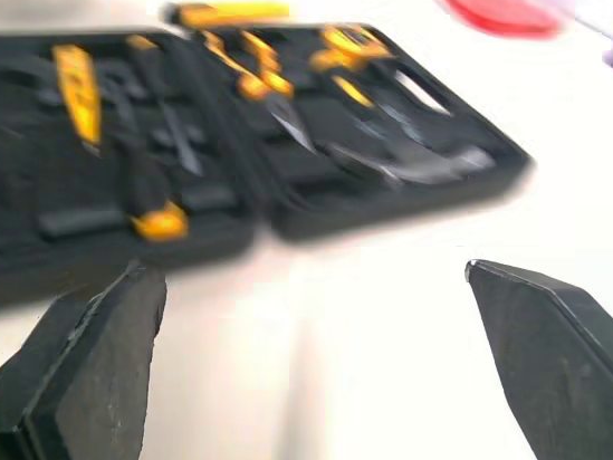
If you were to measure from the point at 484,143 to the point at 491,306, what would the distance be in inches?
9.59

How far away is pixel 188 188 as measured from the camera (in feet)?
0.772

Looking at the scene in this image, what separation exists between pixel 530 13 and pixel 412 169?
1.477ft

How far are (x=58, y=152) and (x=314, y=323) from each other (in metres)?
0.168

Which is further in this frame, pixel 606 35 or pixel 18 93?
pixel 606 35

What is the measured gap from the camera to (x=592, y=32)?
2.035 ft

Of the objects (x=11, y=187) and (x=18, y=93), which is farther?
(x=18, y=93)

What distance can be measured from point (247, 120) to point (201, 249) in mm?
109

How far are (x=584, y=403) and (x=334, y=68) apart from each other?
12.48 inches

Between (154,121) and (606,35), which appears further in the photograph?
(606,35)

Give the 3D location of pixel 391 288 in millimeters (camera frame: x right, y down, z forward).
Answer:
(44, 30, 229)

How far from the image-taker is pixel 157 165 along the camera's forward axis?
24.1 cm

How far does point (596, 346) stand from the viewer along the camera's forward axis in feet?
0.204

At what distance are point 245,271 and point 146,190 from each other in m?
0.064

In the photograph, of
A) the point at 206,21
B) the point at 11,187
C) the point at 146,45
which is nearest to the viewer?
the point at 11,187

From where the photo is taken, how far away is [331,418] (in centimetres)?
17.5

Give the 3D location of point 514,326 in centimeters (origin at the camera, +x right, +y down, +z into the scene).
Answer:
(3.9, 1.8, 8.3)

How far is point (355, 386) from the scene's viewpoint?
0.186m

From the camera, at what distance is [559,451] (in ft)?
0.231

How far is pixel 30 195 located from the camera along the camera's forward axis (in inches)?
8.81

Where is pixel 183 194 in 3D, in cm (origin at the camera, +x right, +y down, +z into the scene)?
(-6.6, -1.9, 23.2)

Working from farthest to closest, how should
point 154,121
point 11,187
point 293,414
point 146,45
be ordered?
point 146,45
point 154,121
point 11,187
point 293,414

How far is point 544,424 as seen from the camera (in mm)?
74
